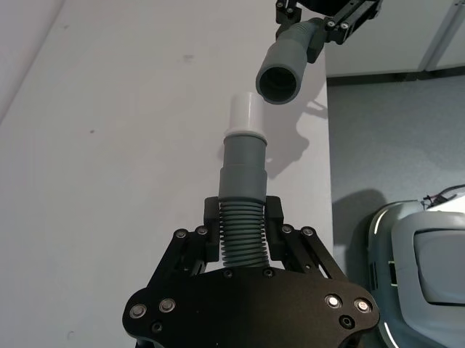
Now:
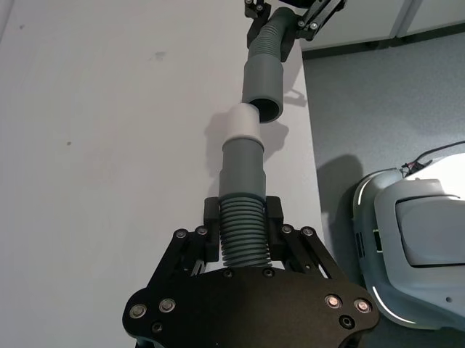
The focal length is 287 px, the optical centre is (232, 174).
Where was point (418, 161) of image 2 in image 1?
[442, 195]
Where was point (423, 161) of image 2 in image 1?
[447, 195]
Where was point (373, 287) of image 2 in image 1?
[385, 323]
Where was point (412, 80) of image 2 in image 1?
[439, 113]
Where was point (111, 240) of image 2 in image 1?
[121, 226]
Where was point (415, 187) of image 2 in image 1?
[436, 219]
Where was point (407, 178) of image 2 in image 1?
[428, 210]
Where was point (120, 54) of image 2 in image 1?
[152, 56]
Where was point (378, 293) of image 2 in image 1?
[389, 330]
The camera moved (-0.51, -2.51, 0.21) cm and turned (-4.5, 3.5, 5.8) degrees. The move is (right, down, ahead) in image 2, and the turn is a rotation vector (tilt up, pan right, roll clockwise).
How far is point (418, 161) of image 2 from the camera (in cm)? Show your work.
Same point in image 1: (442, 195)
Lens distortion: small
Without the rotation = (442, 195) rotated by (4.5, -3.5, -5.8) degrees = (416, 152)
Shift in y = 152 − 161 = -9 px, too small to triangulate
Depth ≈ 98.4 cm
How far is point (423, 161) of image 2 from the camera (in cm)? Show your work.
Same point in image 1: (447, 195)
Lens distortion: small
Without the rotation = (447, 195) rotated by (4.5, -3.5, -5.8) degrees = (421, 152)
Shift in y = 152 − 161 = -9 px, too small to triangulate
Depth ≈ 98.2 cm
